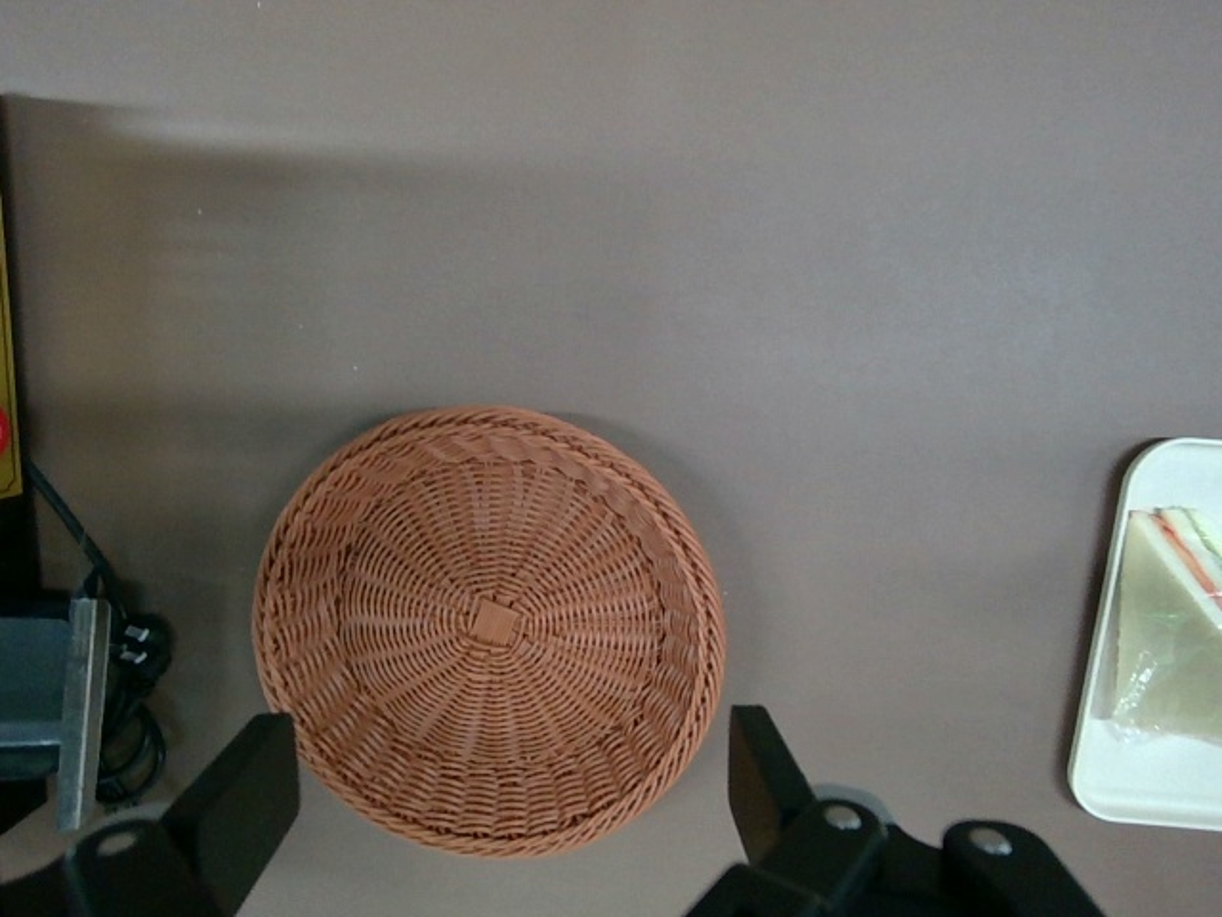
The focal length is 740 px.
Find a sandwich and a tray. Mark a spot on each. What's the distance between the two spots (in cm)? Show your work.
Sandwich: pixel (1171, 621), depth: about 48.0 cm
Tray: pixel (1108, 776), depth: about 50.6 cm
Difference across the image: about 11.4 cm
Depth difference = 50.6 - 48.0 = 2.6 cm
Total distance = sqrt(difference across the image^2 + depth difference^2) = sqrt(11.4^2 + 2.6^2) = 11.7 cm
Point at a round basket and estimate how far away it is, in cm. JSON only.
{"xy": [491, 627], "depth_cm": 49.4}
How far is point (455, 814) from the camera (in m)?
0.491
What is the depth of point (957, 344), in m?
0.466
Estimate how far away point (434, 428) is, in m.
0.431
